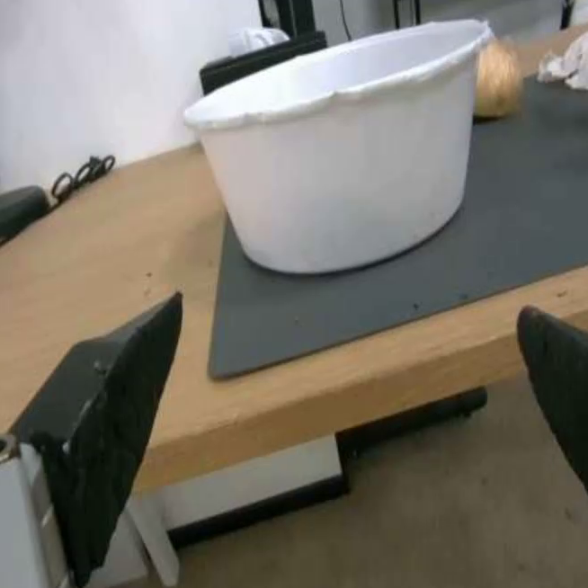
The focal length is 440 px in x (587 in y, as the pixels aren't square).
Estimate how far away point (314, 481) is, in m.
1.178
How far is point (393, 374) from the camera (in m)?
0.225
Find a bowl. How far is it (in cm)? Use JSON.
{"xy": [342, 166], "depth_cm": 25.6}
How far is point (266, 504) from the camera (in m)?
1.169
